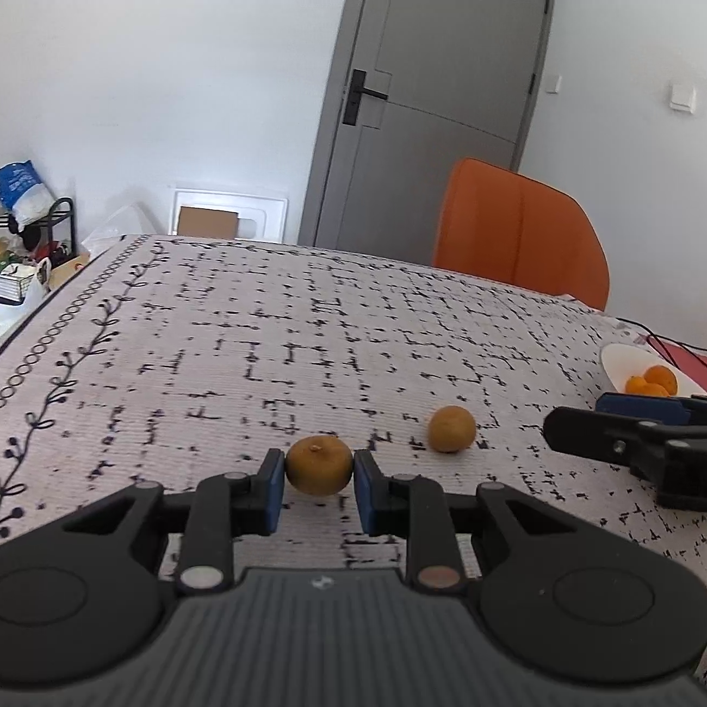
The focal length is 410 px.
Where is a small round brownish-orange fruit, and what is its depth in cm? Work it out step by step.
Pixel: (450, 428)
Edges: (452, 405), (452, 452)
Span in the image = 452 - 405 = 47 px
Physical span ≈ 2.5 cm
Distance from the camera = focal length · physical span / span in the image = 410 · 2.5 / 47 = 21.8 cm
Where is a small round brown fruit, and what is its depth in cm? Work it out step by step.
Pixel: (317, 462)
Edges: (319, 435), (319, 496)
Span in the image = 496 - 435 = 61 px
Physical span ≈ 2.2 cm
Distance from the camera = focal length · physical span / span in the image = 410 · 2.2 / 61 = 14.8 cm
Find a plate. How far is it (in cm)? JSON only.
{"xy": [622, 361], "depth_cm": 30.3}
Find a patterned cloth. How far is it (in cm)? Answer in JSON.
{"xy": [181, 357], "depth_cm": 23.8}
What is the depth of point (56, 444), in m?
0.161
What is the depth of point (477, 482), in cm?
19.7
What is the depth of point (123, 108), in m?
1.246
